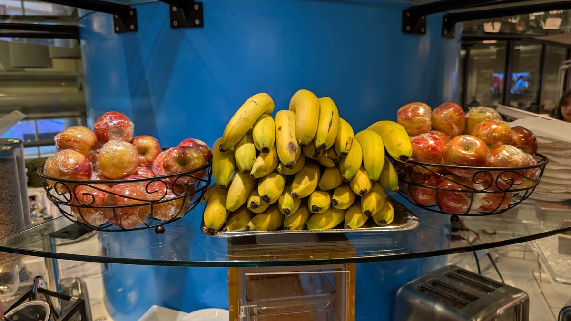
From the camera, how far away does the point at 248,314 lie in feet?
2.32

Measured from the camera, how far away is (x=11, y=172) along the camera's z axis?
2.50 feet

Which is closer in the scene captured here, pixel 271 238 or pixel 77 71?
pixel 271 238

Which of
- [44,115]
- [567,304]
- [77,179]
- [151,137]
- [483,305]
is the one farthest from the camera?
[44,115]

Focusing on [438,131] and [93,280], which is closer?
[438,131]

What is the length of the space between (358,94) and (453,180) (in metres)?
0.31

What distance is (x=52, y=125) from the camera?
203cm

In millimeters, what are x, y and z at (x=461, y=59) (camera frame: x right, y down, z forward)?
(1286, -738, 2814)

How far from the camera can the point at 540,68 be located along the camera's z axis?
2.91 m

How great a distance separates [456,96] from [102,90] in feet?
3.22

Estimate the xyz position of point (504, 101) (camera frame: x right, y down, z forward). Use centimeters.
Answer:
(161, -43, 284)

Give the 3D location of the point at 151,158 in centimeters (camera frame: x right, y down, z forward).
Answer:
(-27, 0, 76)

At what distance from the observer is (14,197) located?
0.78 metres

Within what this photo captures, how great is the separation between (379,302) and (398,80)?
588 millimetres

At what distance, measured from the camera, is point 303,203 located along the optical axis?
27.7 inches

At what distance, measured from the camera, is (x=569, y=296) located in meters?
1.37

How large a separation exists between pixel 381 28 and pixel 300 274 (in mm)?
581

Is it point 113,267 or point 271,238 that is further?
point 113,267

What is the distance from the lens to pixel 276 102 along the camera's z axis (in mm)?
869

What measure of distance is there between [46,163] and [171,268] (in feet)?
1.41

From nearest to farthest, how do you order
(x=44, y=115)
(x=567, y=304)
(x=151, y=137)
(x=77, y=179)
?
1. (x=77, y=179)
2. (x=151, y=137)
3. (x=567, y=304)
4. (x=44, y=115)

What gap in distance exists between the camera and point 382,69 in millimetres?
912

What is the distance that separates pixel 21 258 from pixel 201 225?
0.57m
